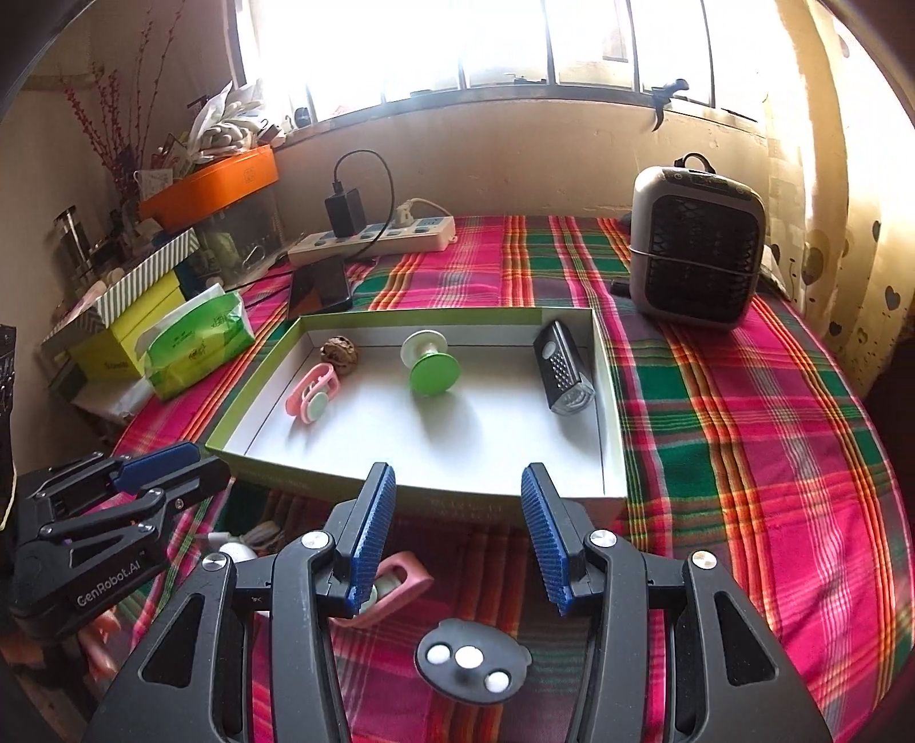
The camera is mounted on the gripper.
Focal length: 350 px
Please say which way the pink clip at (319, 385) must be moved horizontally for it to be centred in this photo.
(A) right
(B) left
(A)

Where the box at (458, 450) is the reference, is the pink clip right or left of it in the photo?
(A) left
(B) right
(A)

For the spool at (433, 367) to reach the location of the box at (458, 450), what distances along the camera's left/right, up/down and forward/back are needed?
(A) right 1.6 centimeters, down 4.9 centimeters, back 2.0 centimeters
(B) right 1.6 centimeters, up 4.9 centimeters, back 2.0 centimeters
(A)

